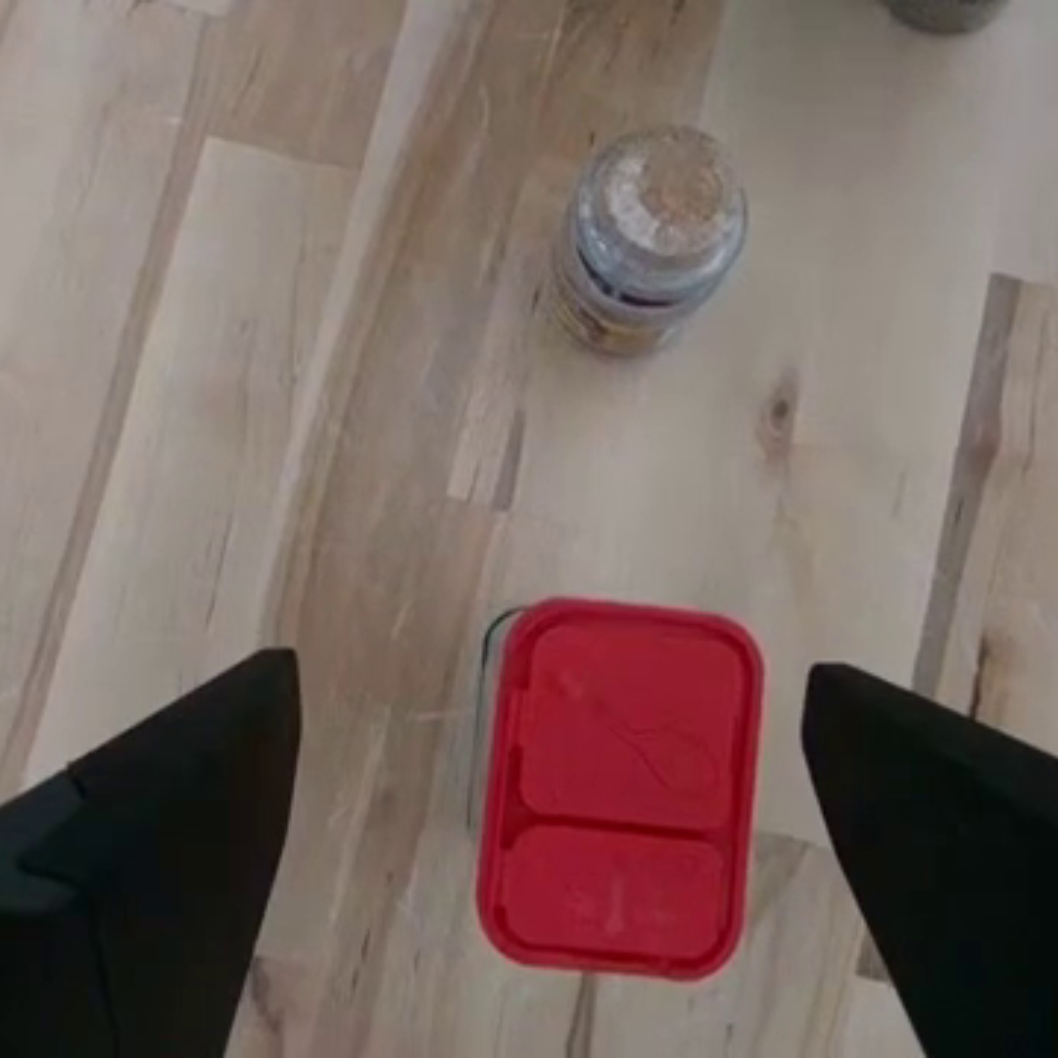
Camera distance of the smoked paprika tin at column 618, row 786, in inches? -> 6.7in.
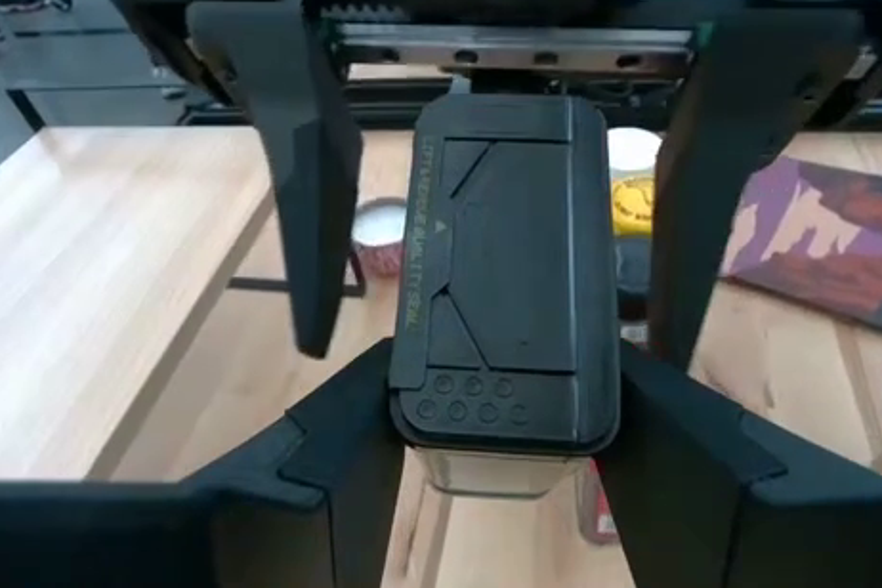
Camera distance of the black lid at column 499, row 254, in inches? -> 3.5in.
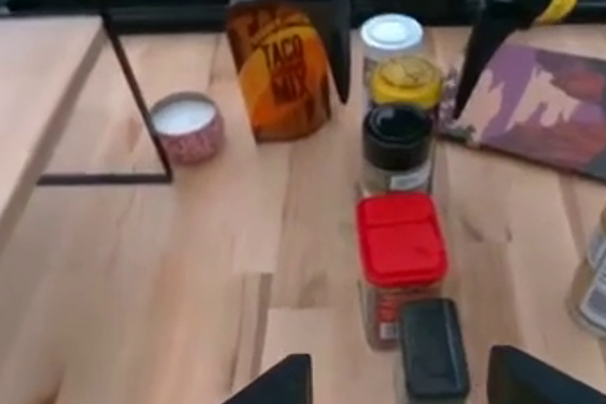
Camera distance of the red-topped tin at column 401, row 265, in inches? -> 12.7in.
